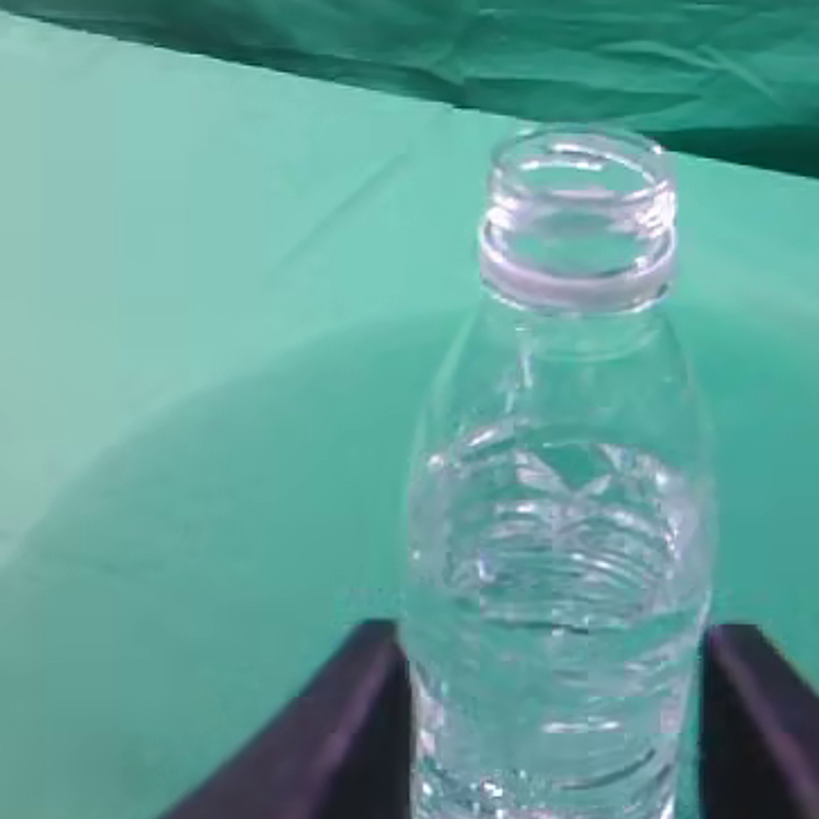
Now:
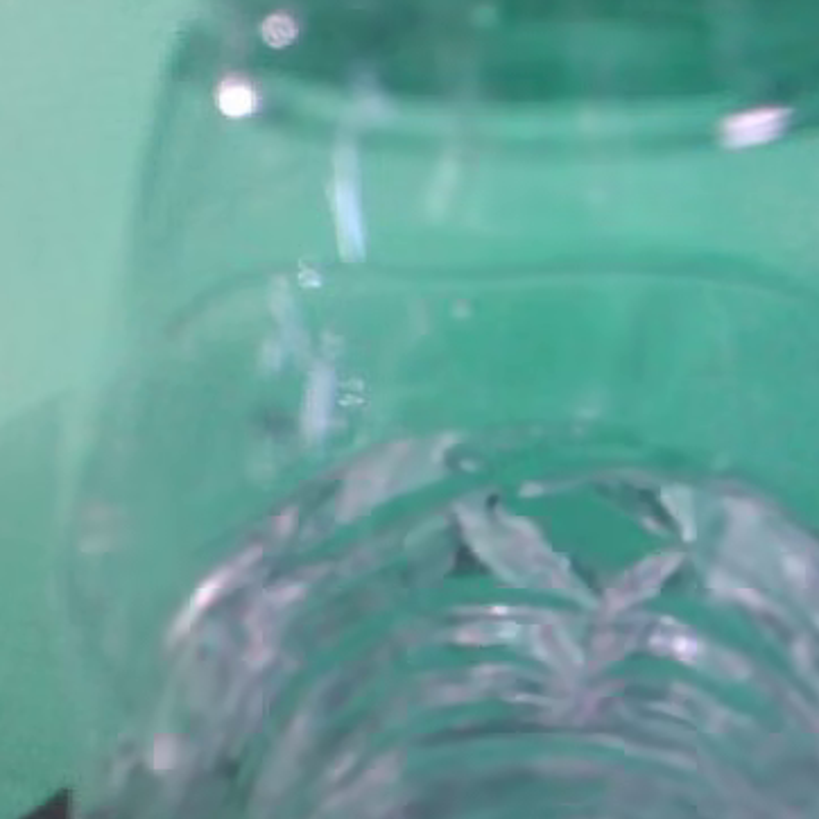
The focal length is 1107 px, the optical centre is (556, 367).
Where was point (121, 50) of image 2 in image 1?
[217, 123]
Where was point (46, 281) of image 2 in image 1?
[188, 307]
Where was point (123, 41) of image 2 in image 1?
[218, 115]
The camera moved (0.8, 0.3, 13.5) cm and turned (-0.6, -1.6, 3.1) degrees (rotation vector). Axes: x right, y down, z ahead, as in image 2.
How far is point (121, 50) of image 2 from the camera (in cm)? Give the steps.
Same point in image 1: (217, 123)
Lens distortion: small
With the camera's turn undone = (217, 123) rotated by (0.6, 1.6, -3.1) degrees = (237, 131)
Shift in x = 237 - 121 = 116 px
Pixels from centre = 237 - 556 = -319 px
Depth = (focal length · move right - pixels from centre · move ahead) / shift = (1107 · 0.8 - (-319) · 13.5) / 116 = (885.6 - (-4306.5)) / 116 = 5192.1 / 116 = 44.8 cm
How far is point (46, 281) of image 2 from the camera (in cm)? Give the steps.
Same point in image 1: (188, 307)
Lens distortion: small
With the camera's turn undone = (188, 307) rotated by (0.6, 1.6, -3.1) degrees = (219, 315)
Shift in x = 219 - 46 = 173 px
Pixels from centre = 219 - 556 = -337 px
Depth = (focal length · move right - pixels from centre · move ahead) / shift = (1107 · 0.8 - (-337) · 13.5) / 173 = (885.6 - (-4549.5)) / 173 = 5435.1 / 173 = 31.4 cm
